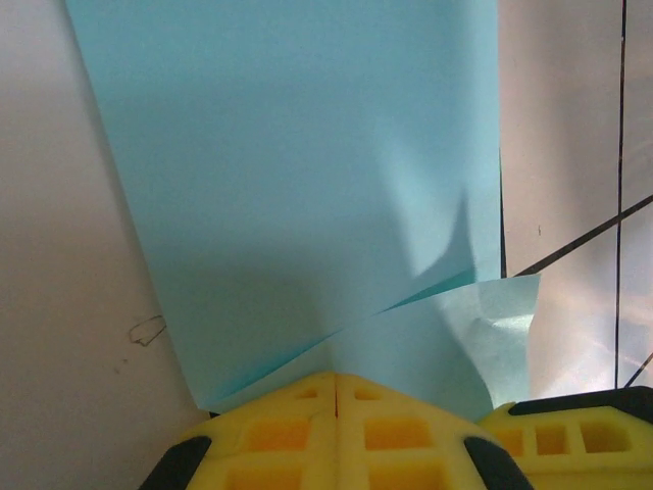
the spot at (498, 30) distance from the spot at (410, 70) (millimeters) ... 41
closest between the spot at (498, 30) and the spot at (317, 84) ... spot at (317, 84)
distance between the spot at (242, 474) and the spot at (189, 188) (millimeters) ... 47
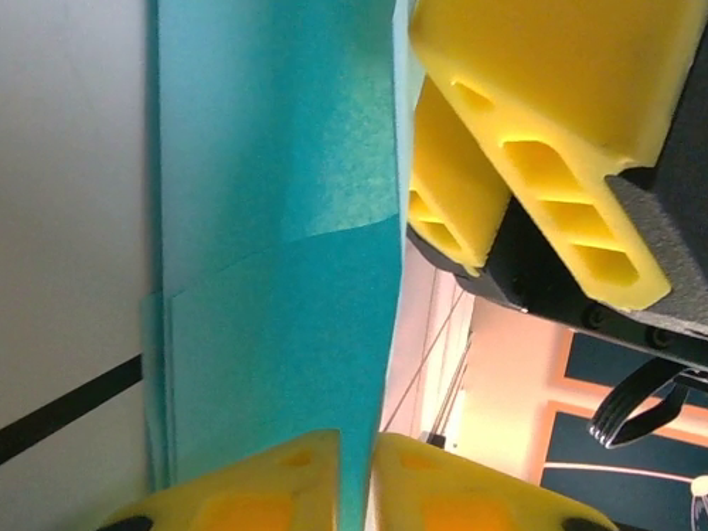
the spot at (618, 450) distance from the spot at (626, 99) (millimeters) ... 680
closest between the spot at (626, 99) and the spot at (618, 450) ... spot at (626, 99)
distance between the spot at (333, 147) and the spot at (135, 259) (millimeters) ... 34
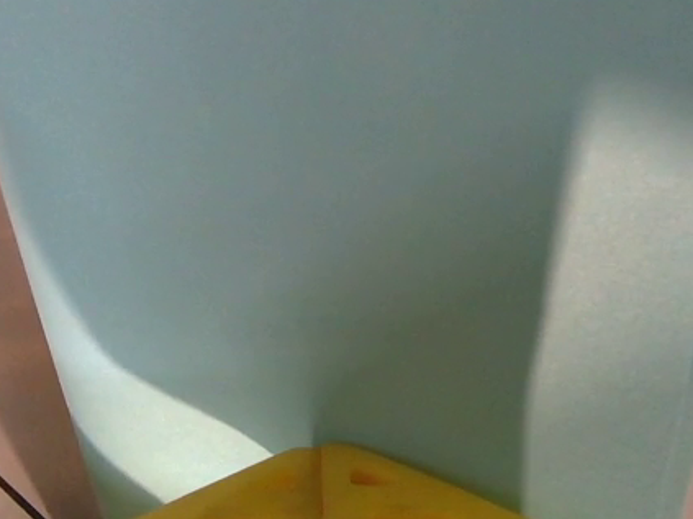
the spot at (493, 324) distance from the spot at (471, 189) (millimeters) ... 15
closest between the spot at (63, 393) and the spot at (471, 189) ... spot at (471, 189)
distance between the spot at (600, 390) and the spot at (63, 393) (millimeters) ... 116
